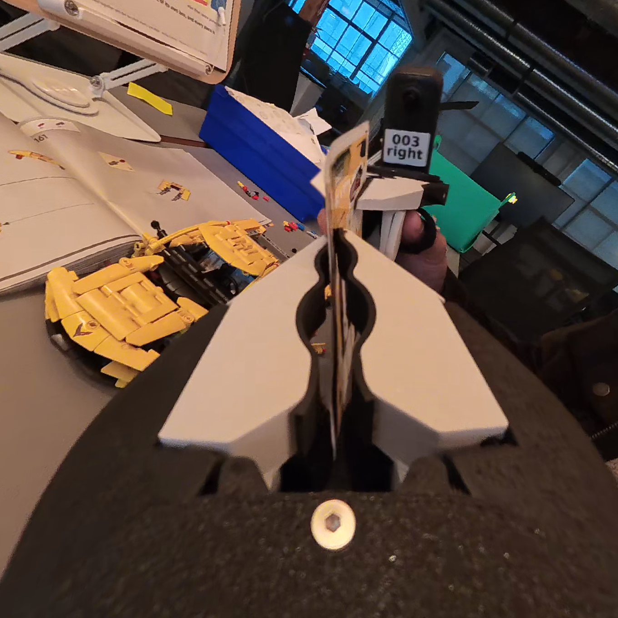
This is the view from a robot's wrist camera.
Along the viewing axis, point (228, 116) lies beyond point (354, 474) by 366 mm.
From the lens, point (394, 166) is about 314 mm away.
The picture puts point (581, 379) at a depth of 330 mm.
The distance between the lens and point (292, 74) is 1585 mm.
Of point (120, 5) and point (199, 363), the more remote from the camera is point (120, 5).
